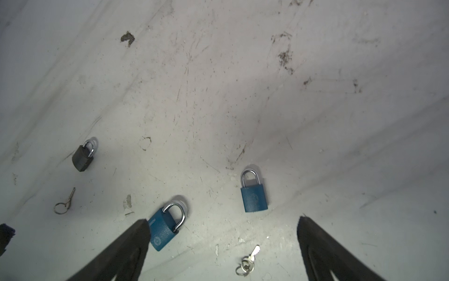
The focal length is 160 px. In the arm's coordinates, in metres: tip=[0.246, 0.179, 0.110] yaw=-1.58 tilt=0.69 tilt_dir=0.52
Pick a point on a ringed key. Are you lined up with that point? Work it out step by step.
Ringed key: at (248, 264)
Going straight down, the gripper lands at: (249, 194)
Gap right in the picture: about -0.005 m
Gap up in the picture: about -0.073 m
Picture right, in the arm's axes = (cos(yaw), sin(yaw)) = (cos(-1.58), sin(-1.58)) = (-0.009, -1.000)
Picture up, in the arm's axes = (-sin(yaw), cos(yaw)) = (1.000, -0.009)
Move = gap right * picture right + gap up * picture up = -0.005 * (-0.009, -1.000) + (-0.073) * (1.000, -0.009) = (-0.073, 0.006) m
New position = tip + move = (0.246, 0.179) + (-0.073, 0.006) = (0.173, 0.185) m
Length of the move = sqrt((-0.073)^2 + 0.006^2) = 0.073 m
Lined up (within 0.02 m)? 0.073 >= 0.02, so no
